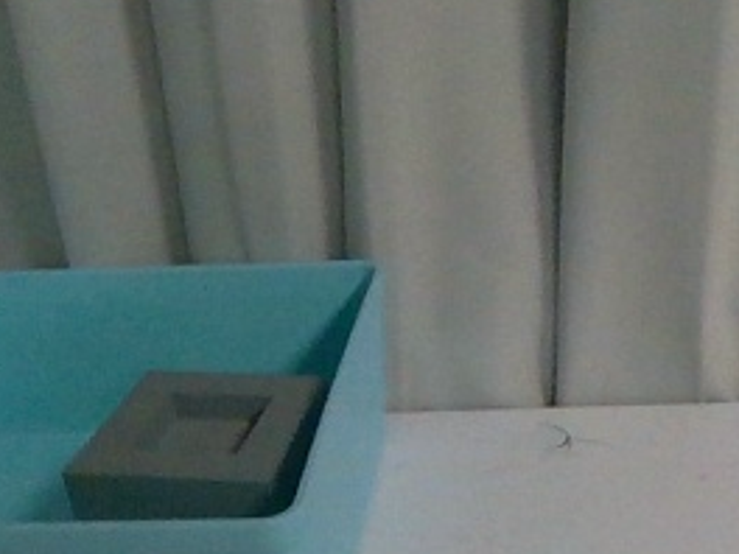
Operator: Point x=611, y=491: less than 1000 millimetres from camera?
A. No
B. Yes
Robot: B. Yes
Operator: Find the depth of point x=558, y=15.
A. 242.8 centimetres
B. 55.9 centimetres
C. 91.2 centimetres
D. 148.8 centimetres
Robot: B. 55.9 centimetres
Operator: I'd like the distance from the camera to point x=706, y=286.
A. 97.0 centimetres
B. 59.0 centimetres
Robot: B. 59.0 centimetres
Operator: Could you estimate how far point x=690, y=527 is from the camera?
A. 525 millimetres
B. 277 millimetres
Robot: A. 525 millimetres
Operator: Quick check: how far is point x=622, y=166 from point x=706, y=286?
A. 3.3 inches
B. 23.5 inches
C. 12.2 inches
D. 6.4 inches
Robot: A. 3.3 inches
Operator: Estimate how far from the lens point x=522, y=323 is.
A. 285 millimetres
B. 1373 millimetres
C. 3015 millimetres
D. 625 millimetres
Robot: D. 625 millimetres
